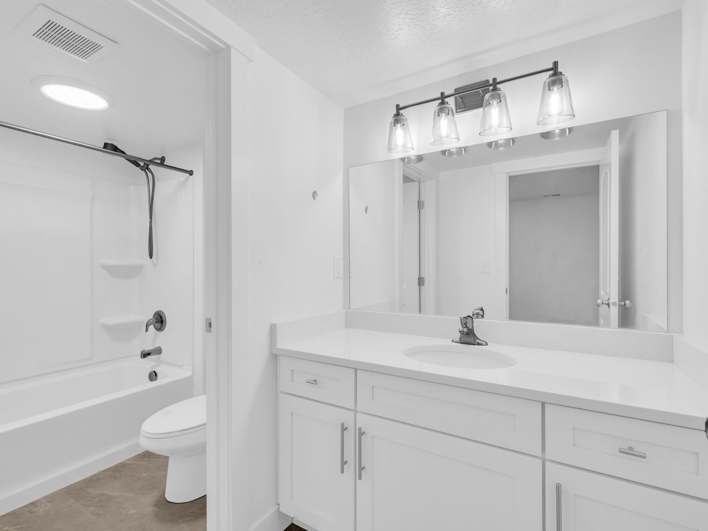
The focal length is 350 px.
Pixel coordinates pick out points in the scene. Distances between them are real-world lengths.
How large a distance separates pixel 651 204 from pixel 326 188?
4.85ft

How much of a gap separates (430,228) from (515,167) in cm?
50

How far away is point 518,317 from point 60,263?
3.09m

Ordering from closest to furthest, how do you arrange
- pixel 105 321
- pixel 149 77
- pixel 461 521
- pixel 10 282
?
pixel 461 521
pixel 149 77
pixel 10 282
pixel 105 321

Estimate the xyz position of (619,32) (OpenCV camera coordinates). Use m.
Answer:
(1.09, -0.95, 1.42)

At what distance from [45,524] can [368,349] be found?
180cm

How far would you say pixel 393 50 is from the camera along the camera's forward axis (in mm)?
1575

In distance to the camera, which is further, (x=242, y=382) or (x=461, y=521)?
(x=242, y=382)

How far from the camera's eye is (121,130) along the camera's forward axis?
2.37 m

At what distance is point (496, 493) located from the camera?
1.10m

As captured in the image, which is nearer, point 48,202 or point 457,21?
point 457,21

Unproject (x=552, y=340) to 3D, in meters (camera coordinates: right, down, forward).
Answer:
(0.88, 0.34, 1.54)

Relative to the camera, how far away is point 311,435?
1.50m

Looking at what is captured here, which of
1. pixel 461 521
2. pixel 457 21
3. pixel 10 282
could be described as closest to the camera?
pixel 461 521

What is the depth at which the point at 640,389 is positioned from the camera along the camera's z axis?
1038mm

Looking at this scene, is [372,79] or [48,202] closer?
[372,79]

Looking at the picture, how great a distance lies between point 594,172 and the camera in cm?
150

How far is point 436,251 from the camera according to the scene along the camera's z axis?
6.16 feet

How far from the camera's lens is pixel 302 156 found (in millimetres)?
1811

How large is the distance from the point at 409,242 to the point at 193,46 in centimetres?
133

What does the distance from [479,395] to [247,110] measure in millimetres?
1436

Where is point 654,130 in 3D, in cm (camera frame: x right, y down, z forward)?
(118, -53, 136)

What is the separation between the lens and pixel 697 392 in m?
1.01
